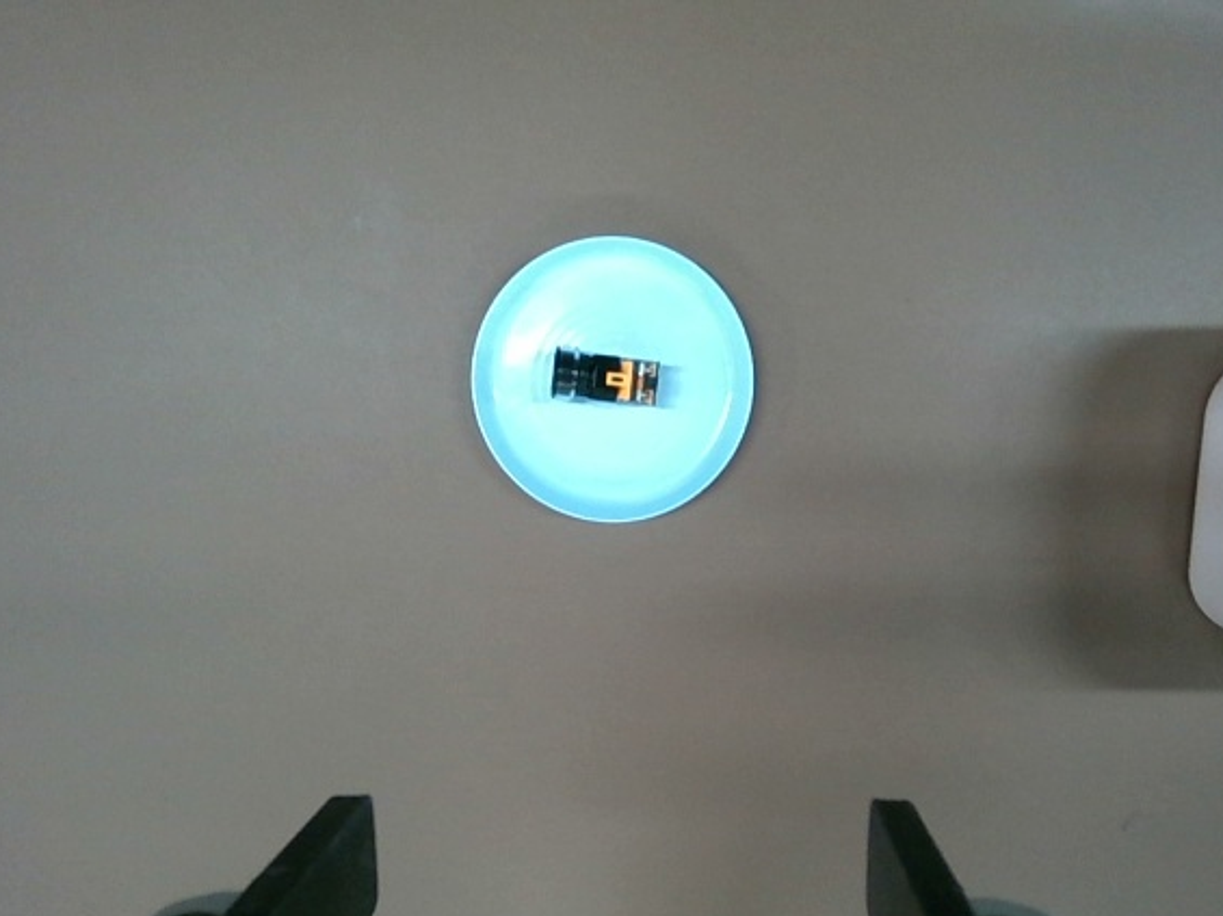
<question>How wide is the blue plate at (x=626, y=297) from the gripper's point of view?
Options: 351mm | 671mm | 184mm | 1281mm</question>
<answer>184mm</answer>
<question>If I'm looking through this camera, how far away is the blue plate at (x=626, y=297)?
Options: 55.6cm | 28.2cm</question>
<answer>55.6cm</answer>
